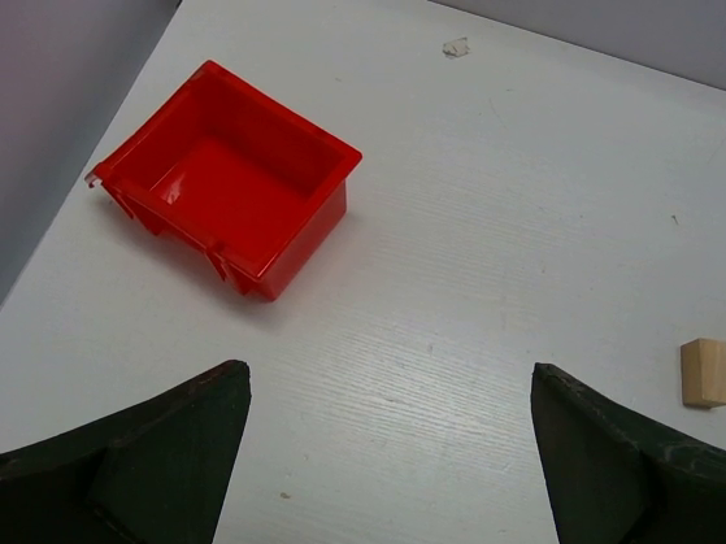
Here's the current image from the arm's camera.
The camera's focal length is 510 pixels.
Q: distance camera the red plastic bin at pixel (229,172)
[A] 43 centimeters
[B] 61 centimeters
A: A
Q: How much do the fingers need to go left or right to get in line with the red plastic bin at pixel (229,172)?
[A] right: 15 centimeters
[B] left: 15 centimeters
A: B
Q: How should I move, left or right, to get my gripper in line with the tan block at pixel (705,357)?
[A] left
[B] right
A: B
